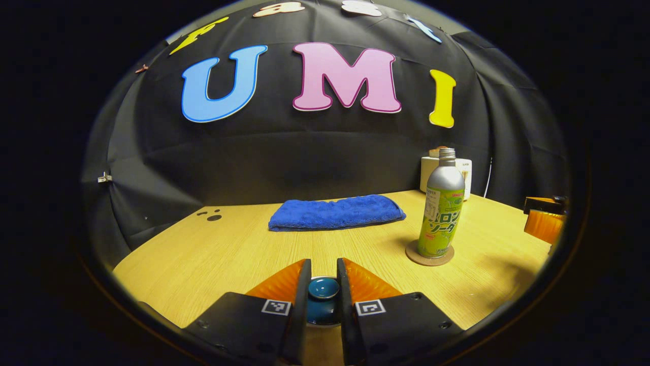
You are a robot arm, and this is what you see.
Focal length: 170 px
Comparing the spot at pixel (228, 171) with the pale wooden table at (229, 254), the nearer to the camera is the pale wooden table at (229, 254).
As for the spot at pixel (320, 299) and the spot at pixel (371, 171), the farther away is the spot at pixel (371, 171).
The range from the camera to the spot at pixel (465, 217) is 34 cm.
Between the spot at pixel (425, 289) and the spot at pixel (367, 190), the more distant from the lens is the spot at pixel (367, 190).
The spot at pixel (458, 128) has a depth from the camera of 56 cm.
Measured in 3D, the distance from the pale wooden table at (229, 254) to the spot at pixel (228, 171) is 35 cm.
